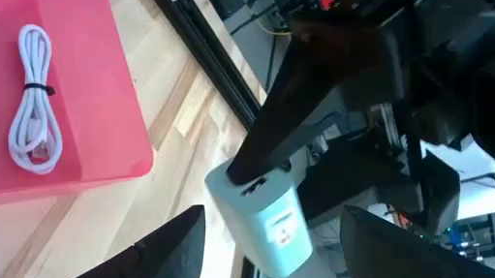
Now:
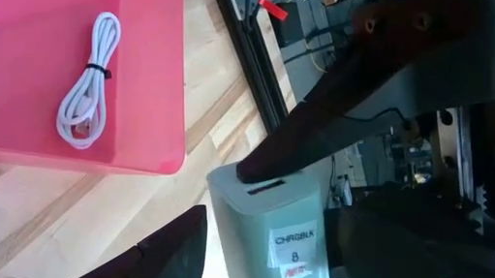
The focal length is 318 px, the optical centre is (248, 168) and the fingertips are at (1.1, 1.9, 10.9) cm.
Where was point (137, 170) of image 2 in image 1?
[109, 180]
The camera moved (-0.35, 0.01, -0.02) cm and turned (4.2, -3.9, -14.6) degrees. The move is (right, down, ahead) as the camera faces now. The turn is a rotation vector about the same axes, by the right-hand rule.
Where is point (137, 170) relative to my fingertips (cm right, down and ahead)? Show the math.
Match in image 1: (109, 180)
Lens distortion: small
Corrected for the turn = (109, 180) rotated by (-4.2, 3.9, 14.6) degrees = (132, 171)
Parallax in x = 132 - 137 = -5 px, too small to triangulate
Depth ≈ 22.7 cm
Right of the camera = (x - centre x) × depth / focal length = (137 - 248) × 22.7 / 318 = -7.9 cm
Down from the camera = (y - centre y) × depth / focal length = (170 - 168) × 22.7 / 318 = 0.1 cm
From the fingertips = (right, down, depth) - fingertips = (-7.9, 0.1, 22.7) - (1.1, 1.9, 10.9) = (-9.0, -1.8, 11.8) cm
Between the fingers? no
